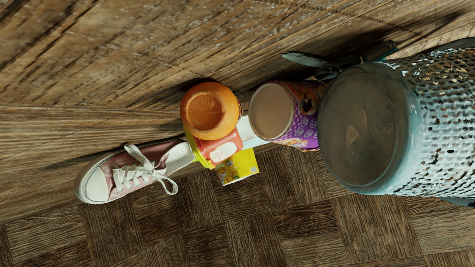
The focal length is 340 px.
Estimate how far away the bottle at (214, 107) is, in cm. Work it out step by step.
Opposite edges: (180, 110), (241, 110)
True size ≈ 7.9 cm
Size in pixels = 241 − 180 = 61 px
Distance from the camera = focal length × true size / size in pixels = 340 × 7.9 / 61 = 44.0 cm
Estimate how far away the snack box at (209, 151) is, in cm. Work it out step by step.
Opposite edges: (189, 144), (242, 144)
True size ≈ 9.1 cm
Size in pixels = 242 − 189 = 53 px
Distance from the camera = focal length × true size / size in pixels = 340 × 9.1 / 53 = 58.4 cm
